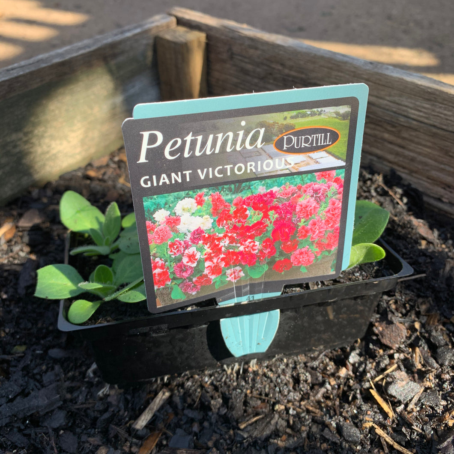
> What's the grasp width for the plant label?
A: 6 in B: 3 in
B: 3 in
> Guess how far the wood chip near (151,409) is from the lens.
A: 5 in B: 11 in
B: 11 in
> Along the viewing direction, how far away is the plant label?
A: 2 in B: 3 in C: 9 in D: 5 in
C: 9 in
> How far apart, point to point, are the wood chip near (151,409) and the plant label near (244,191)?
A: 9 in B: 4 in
B: 4 in
